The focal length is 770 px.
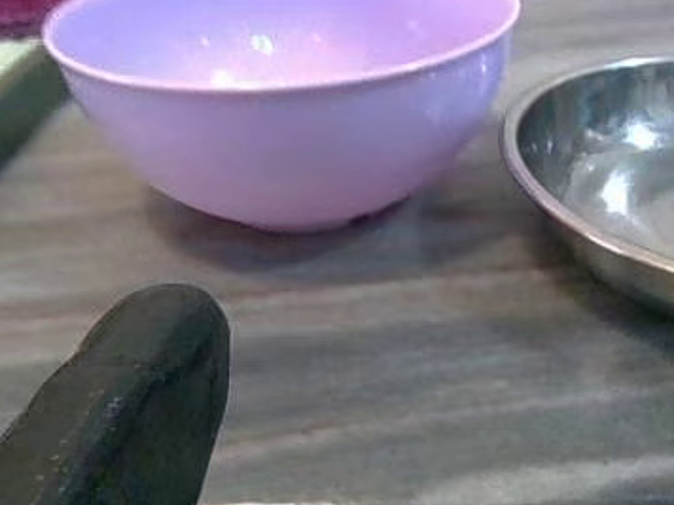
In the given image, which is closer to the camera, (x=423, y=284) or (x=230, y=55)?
(x=423, y=284)

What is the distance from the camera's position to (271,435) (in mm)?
182

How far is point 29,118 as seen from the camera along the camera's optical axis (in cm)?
33.5

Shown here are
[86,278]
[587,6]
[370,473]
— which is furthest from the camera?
[587,6]

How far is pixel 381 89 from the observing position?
0.19 metres

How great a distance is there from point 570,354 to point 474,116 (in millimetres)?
76

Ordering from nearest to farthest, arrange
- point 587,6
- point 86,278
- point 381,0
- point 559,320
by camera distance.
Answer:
point 559,320 < point 86,278 < point 381,0 < point 587,6

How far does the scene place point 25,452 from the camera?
6.6 centimetres

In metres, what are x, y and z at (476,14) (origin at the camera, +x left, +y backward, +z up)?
(-0.046, -0.251, 0.078)

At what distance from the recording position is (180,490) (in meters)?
0.08

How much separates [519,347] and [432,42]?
4.80 inches

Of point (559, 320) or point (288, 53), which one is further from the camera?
point (288, 53)

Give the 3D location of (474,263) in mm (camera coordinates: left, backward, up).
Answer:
(-41, -229, -3)

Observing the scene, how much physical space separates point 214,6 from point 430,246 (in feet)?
0.42

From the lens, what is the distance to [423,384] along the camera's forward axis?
0.19 meters

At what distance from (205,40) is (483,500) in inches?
7.87

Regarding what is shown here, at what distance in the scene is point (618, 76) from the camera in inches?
10.44

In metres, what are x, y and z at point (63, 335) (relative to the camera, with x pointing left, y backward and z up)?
(0.075, -0.222, -0.023)

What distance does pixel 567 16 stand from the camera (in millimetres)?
421

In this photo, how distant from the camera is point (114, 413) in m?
0.07

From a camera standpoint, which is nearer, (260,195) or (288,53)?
(260,195)

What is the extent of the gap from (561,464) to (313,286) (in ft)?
0.30

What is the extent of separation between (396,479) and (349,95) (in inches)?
3.54
